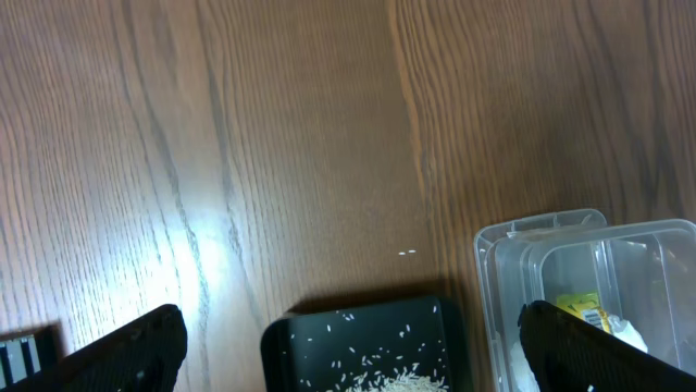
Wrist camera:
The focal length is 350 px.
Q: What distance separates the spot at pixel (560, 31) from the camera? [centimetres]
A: 37.5 centimetres
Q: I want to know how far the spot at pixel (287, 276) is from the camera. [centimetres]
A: 35.9 centimetres
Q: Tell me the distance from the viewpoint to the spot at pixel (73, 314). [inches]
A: 13.7 inches
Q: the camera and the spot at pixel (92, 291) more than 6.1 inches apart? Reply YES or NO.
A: YES
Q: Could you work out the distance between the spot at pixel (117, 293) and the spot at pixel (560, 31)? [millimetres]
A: 536 millimetres
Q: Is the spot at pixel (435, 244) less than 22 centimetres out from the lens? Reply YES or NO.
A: NO
